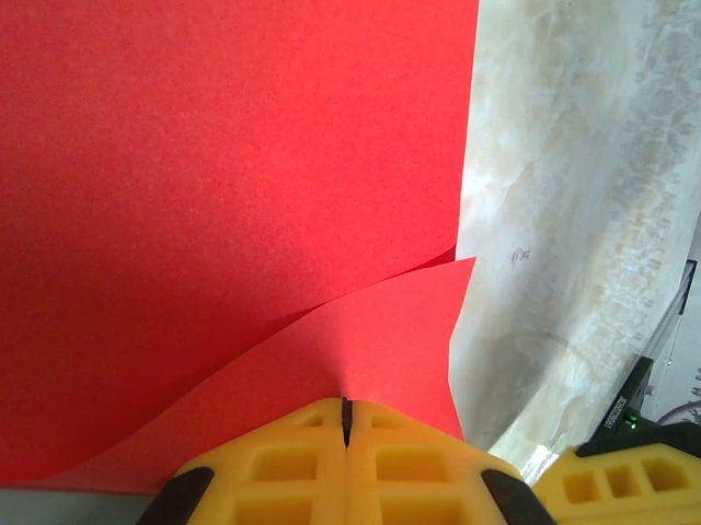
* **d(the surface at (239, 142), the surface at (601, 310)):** 25.5cm
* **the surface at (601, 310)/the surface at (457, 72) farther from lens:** the surface at (601, 310)
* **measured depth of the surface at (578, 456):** 14.5cm
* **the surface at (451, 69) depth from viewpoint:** 9.3cm
